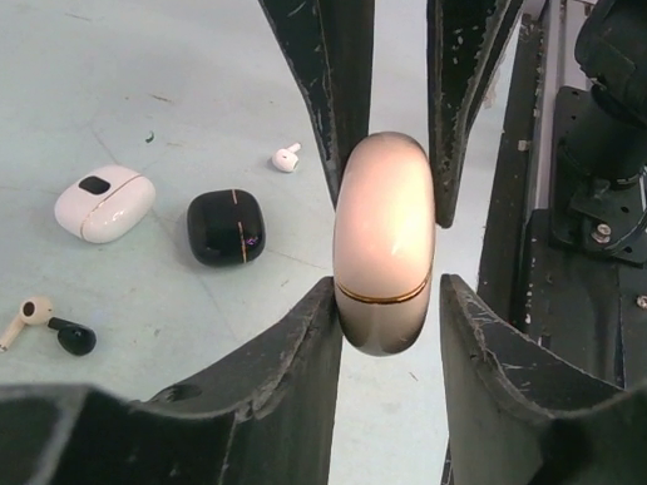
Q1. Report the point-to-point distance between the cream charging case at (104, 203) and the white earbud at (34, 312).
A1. 0.071 m

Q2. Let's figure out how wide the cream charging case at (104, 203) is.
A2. 0.051 m

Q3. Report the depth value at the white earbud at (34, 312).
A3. 0.275 m

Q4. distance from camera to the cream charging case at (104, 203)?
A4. 0.315 m

